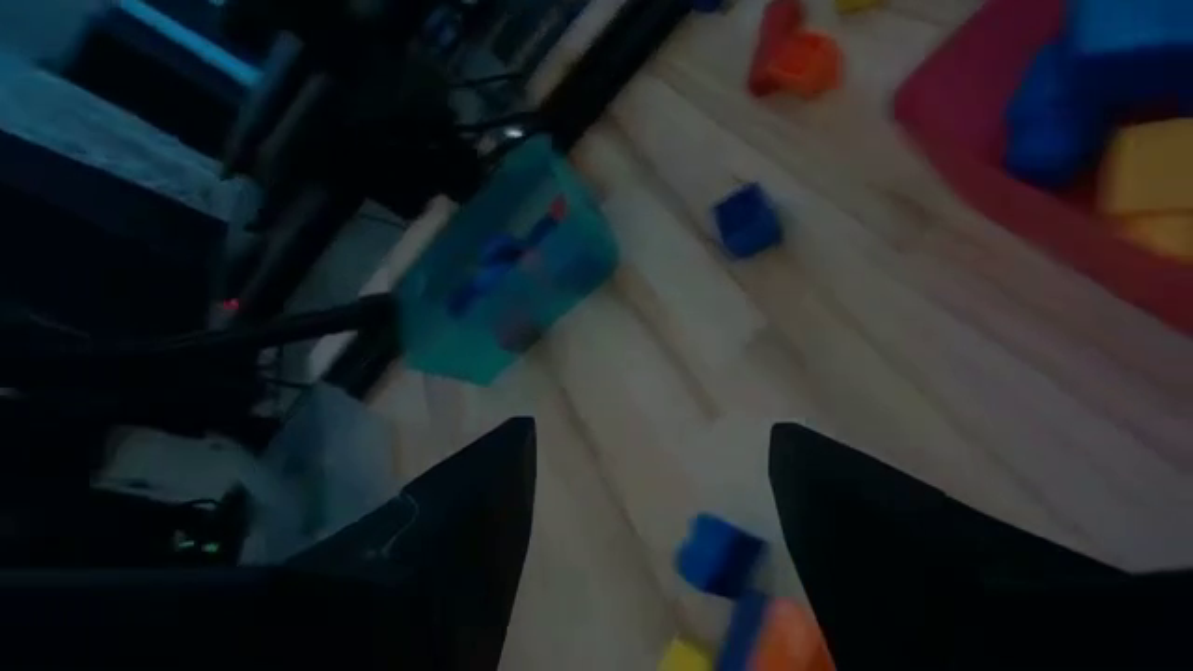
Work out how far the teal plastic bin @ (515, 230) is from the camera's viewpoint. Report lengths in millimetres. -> Close to 538 millimetres.
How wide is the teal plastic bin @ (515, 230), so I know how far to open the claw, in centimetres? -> Approximately 19.1 centimetres.
